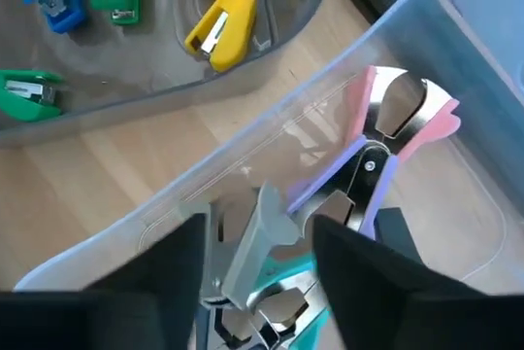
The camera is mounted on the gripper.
- Work out whether, in its camera frame, the gripper shifts up or down to point straight at the staplers at (x=20, y=89).
Options: up | down
- up
- lateral offset of the staplers at (x=20, y=89) from the gripper fingers?
Options: 12.1cm right | 12.1cm left
- 12.1cm left
- How far forward until the jaws are level with the staplers at (x=20, y=89)?
Options: 12.0cm | 7.2cm | 4.3cm
- 7.2cm
